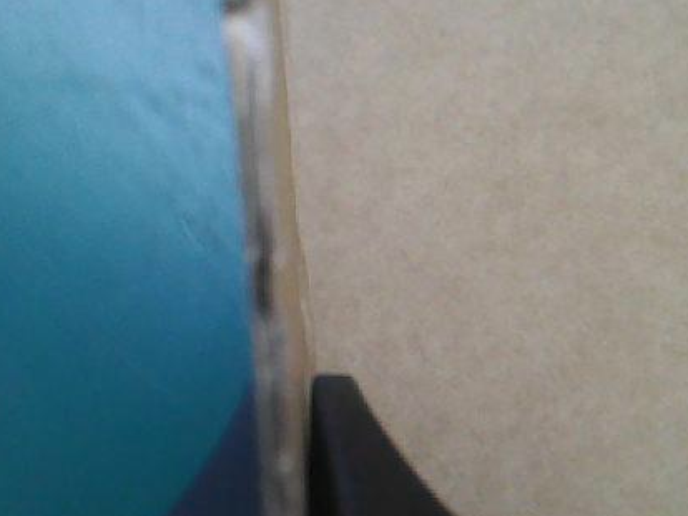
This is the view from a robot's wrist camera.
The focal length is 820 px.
Q1. Where along the depth axis is the surface at (233, 236), counting from the camera, in millimetres? No need to be exact.
A1. 229 mm

Q2. Please report the distance between the lens and the surface at (145, 136). I need it in millimetres. No need to be exact.
A2. 230 mm

Q3. If you measured from the camera, would the surface at (188, 450) or the surface at (223, 453) be closer?
A3. the surface at (223, 453)

